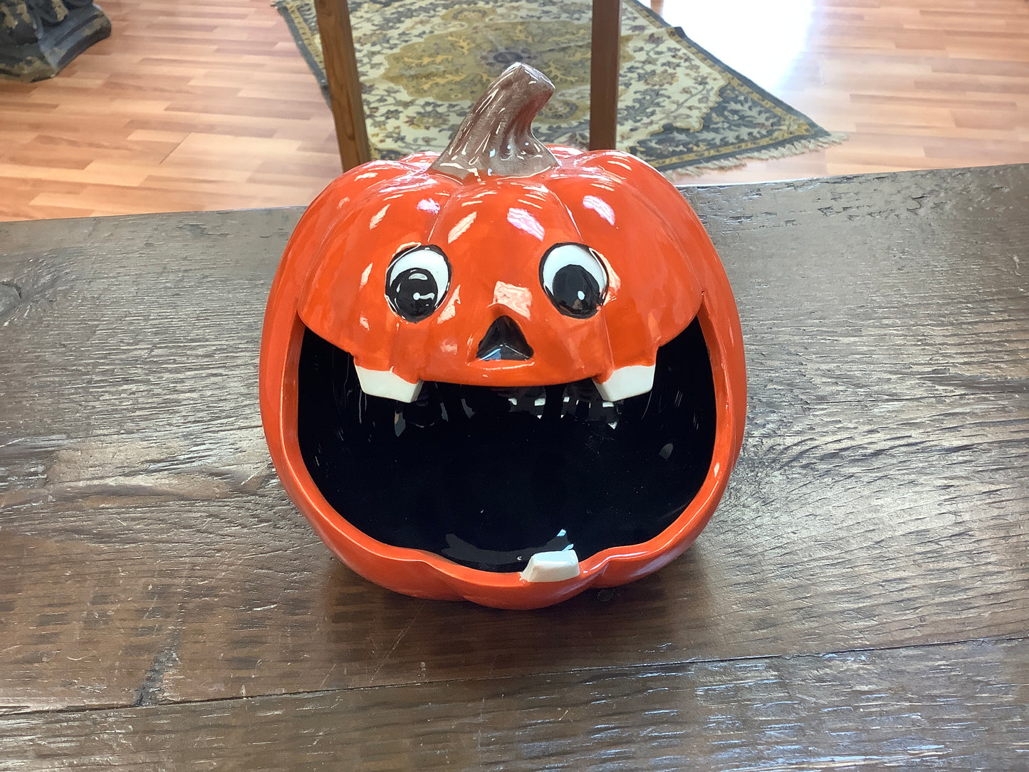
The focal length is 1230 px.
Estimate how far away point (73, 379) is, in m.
0.780
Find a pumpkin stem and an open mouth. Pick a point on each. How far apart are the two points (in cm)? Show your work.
Pumpkin stem: at (501, 129), depth ≈ 61.8 cm
Open mouth: at (508, 459), depth ≈ 68.0 cm
Offset in the image plane ≈ 16.9 cm
Depth offset = 68.0 − 61.8 = 6.2 cm
Total distance = √(offset in the image plane² + depth offset²) = √(16.9² + 6.2²) = 18.0 cm
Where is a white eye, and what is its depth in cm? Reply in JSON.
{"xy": [573, 279], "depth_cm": 56.5}
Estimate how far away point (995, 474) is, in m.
0.686
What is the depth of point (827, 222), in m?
0.908
